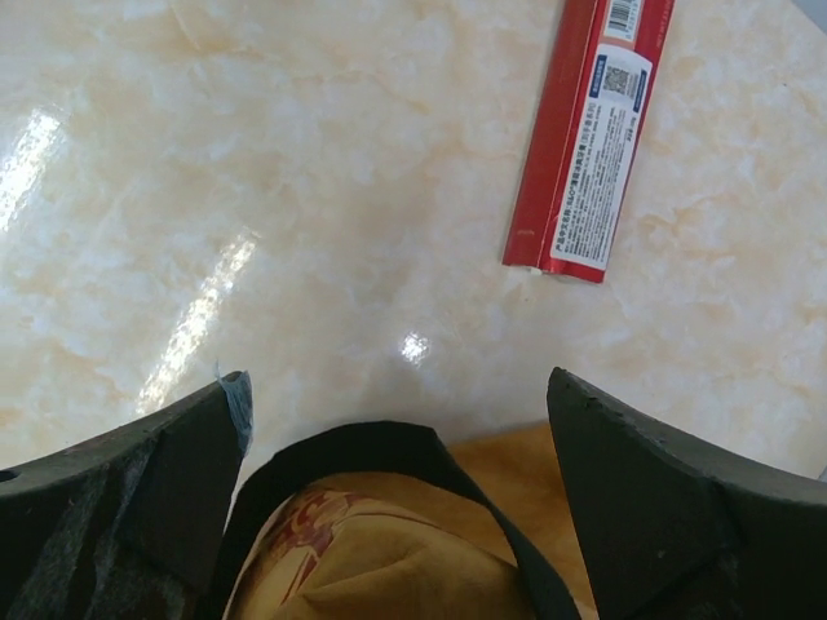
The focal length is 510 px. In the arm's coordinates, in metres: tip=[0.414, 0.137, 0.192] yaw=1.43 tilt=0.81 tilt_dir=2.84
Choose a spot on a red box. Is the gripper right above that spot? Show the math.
Red box: pixel (610, 39)
Going straight down, the gripper lands at: (357, 324)
Offset right in the image ≈ 0.135 m
Offset up in the image ≈ 0.162 m
Image right, in the arm's axes = (cos(yaw), sin(yaw)) = (cos(1.43), sin(1.43)) = (0.140, 0.990)
Image up, in the arm's axes = (-sin(yaw), cos(yaw)) = (-0.990, 0.140)
Move = offset right × image right + offset up × image up = 0.135 × (0.140, 0.990) + 0.162 × (-0.990, 0.140) = (-0.141, 0.156) m
Target = tip + move = (0.414, 0.137) + (-0.141, 0.156) = (0.273, 0.293) m
Length of the move = √((-0.141)² + 0.156²) = 0.210 m
Lined up (within 0.02 m)? 0.210 ≥ 0.02, so no
